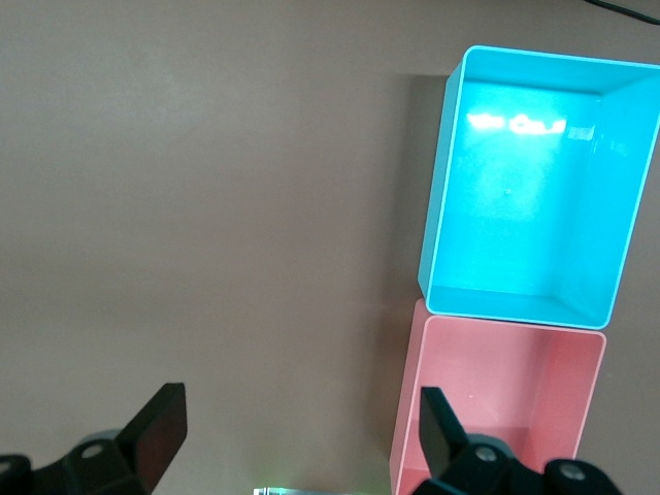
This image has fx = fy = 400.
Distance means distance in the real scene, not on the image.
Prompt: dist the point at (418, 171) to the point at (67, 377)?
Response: roughly 64.0 cm

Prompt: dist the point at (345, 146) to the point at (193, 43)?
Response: roughly 24.9 cm

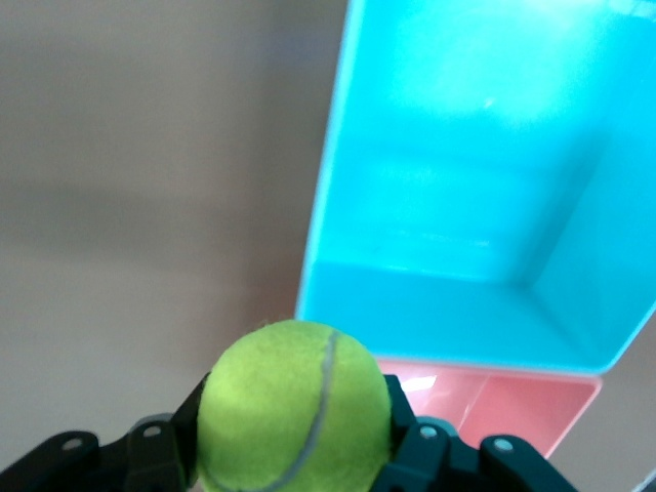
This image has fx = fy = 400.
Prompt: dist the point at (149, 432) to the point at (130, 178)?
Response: roughly 23.8 cm

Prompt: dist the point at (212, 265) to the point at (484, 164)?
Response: roughly 24.0 cm

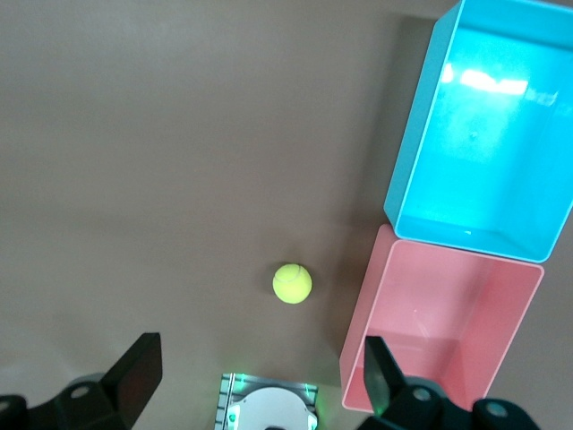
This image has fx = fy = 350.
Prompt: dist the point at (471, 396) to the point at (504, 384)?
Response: roughly 15.4 cm

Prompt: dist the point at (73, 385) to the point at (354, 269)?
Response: roughly 55.3 cm

